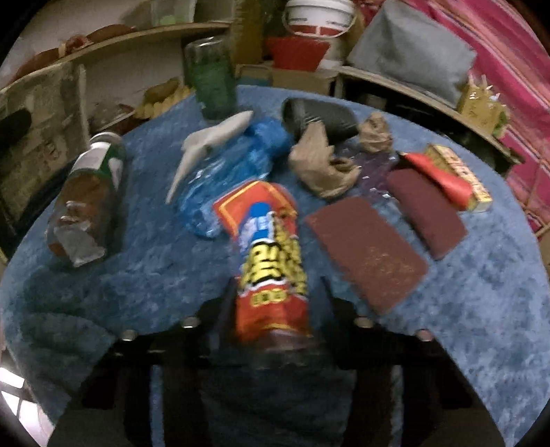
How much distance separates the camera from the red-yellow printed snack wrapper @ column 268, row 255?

Roughly 9.6 centimetres.

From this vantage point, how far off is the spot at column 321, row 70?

Its depth is about 62.7 centimetres.

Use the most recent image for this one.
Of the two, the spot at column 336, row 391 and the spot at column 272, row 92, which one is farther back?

I'd go with the spot at column 272, row 92.

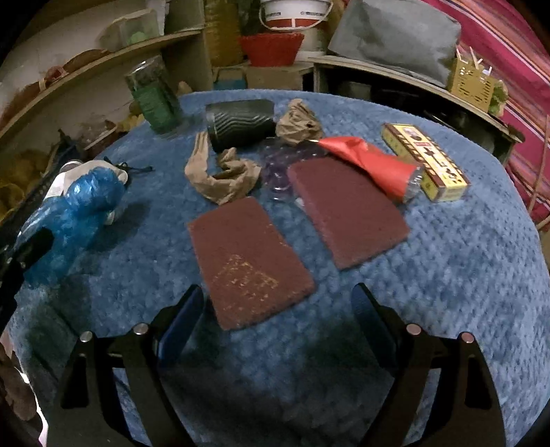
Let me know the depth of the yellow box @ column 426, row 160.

I'd estimate 17.4 centimetres.

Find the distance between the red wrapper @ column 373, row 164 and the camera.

Approximately 14.2 centimetres.

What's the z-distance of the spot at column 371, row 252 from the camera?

It's about 12.3 centimetres away.

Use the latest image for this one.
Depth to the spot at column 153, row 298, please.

Looks like 12.0 centimetres.

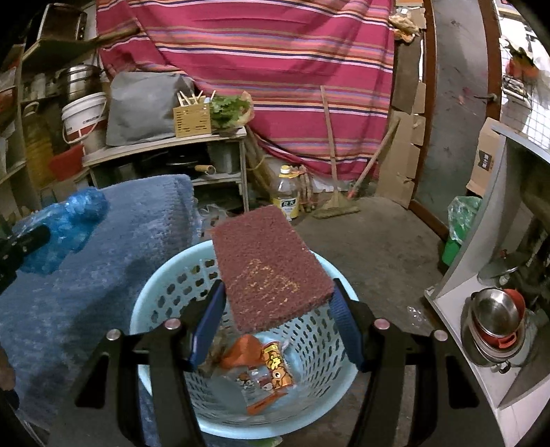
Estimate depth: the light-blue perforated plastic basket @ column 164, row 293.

Looks like 23.0 centimetres.

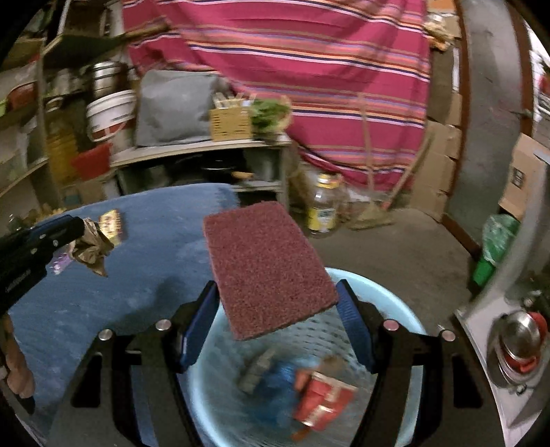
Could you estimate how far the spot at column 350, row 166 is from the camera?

Somewhere near 122.9 centimetres.

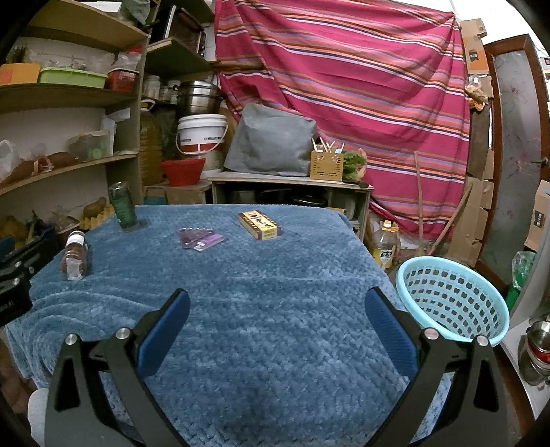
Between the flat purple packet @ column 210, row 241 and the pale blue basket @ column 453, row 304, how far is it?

It's about 55.0 centimetres.

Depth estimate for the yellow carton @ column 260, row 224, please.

It's about 47.5 centimetres away.

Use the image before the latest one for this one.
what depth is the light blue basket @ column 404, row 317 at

It's 20.1 centimetres away.

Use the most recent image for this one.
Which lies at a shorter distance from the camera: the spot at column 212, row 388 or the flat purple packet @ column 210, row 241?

The spot at column 212, row 388 sits closer.

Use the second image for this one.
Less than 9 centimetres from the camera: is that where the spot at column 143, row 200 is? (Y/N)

N

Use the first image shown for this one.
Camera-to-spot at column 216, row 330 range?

The camera is 7.7 centimetres from the spot at column 216, row 330.

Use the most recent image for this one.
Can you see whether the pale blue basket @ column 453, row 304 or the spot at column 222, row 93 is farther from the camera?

the spot at column 222, row 93

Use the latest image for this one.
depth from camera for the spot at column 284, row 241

Roughly 44.1 centimetres from the viewpoint.

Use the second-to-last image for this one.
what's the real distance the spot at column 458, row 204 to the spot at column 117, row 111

roughly 208.8 centimetres

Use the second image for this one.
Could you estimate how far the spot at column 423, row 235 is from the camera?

Around 14.0 centimetres.

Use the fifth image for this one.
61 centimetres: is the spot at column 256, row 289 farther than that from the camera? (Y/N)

N

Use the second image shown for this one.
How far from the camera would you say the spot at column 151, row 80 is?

Roughly 19.3 centimetres from the viewpoint.

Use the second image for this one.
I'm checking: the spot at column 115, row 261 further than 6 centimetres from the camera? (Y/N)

Y

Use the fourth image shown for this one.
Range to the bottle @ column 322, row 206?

Its depth is about 108.4 centimetres.

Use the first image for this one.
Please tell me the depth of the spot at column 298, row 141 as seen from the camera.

Roughly 20.8 centimetres.

